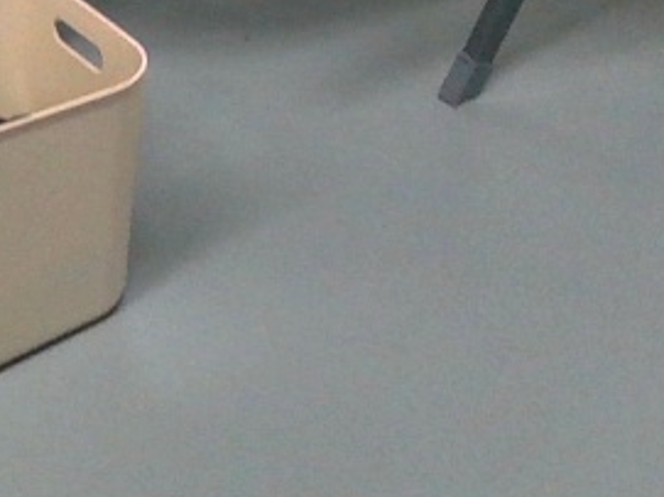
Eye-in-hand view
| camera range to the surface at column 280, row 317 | 0.86 metres. |
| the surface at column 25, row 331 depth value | 0.77 metres. |
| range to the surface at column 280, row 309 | 0.87 metres. |
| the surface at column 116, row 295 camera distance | 0.83 metres. |
